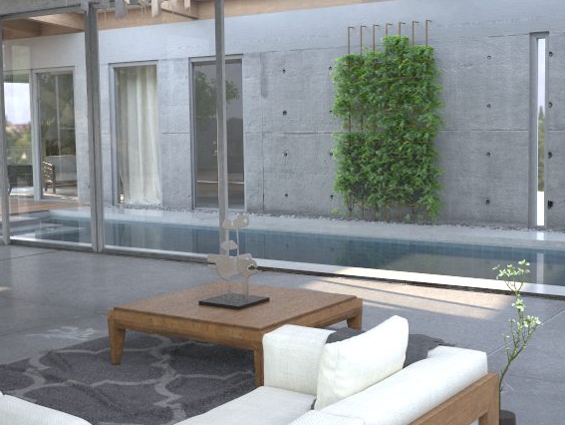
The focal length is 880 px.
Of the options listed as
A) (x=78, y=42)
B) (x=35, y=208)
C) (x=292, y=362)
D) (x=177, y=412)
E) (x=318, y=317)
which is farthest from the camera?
(x=35, y=208)

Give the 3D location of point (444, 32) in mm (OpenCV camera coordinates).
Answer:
(2163, -2395, 11704)

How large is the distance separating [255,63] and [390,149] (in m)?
2.76

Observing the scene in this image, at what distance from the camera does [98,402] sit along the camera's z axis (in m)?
4.49

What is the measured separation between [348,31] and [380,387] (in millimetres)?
9930

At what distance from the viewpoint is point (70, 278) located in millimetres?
8215

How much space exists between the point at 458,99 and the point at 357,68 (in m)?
1.54

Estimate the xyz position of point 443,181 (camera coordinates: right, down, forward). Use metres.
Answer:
(2.18, -0.42, 11.91)

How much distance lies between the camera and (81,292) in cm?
751

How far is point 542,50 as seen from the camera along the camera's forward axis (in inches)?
435

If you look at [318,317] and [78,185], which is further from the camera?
[78,185]

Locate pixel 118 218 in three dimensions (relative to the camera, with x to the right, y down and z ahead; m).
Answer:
(-1.80, 0.07, 9.69)

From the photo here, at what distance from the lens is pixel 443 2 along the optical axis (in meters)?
11.7

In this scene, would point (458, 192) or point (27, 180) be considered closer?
point (27, 180)

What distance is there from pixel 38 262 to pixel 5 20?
10.4ft

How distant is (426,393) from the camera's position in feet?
9.79

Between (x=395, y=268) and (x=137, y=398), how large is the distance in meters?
4.70

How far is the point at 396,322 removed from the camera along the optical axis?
325cm

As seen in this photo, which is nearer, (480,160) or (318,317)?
(318,317)

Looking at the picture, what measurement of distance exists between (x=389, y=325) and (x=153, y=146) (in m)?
6.40

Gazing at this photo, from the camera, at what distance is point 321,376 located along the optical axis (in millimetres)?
2963

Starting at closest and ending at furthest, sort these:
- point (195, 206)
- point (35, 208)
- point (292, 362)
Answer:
point (292, 362) < point (195, 206) < point (35, 208)

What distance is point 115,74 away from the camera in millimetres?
9521
